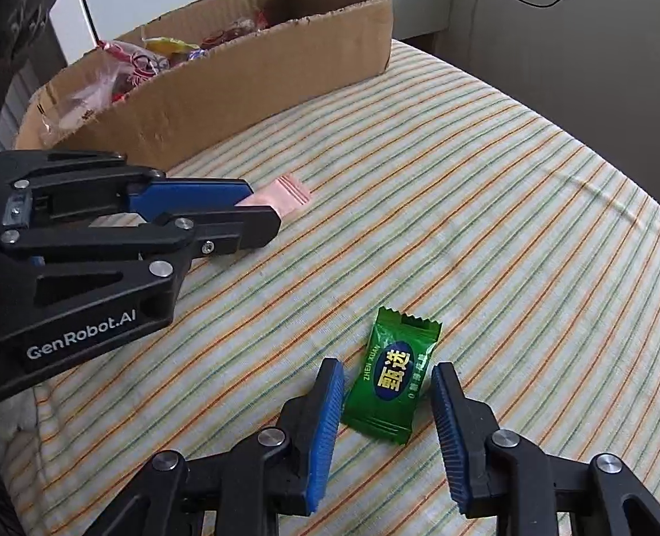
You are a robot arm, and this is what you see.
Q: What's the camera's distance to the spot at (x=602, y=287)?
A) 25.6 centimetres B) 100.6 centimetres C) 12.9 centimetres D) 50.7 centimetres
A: C)
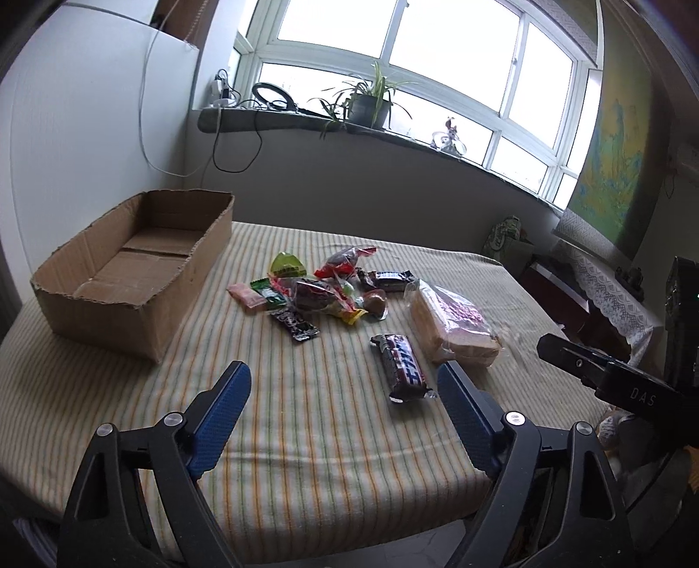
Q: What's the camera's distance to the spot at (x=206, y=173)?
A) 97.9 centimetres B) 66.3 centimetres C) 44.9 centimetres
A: B)
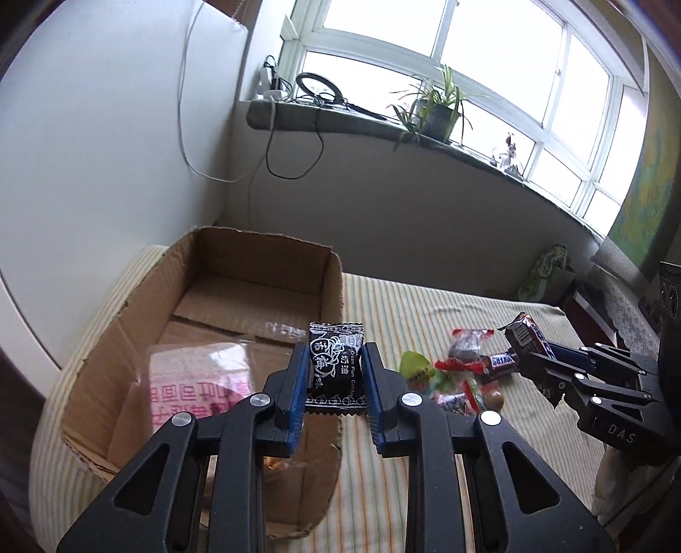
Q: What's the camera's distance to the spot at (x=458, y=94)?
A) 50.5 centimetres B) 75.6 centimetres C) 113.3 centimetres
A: A)
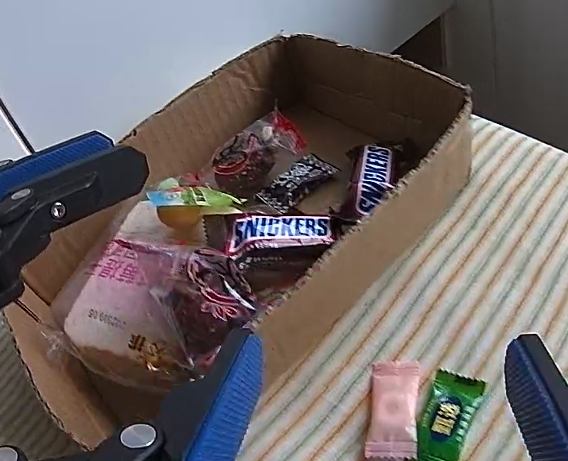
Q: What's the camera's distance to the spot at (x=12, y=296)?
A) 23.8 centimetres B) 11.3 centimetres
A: B)
